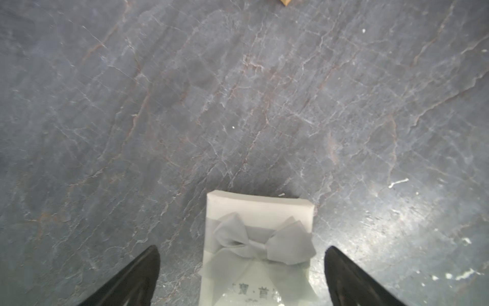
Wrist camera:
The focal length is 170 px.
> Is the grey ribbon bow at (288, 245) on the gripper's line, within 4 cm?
Yes
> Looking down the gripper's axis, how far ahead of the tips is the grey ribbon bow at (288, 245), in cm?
1 cm
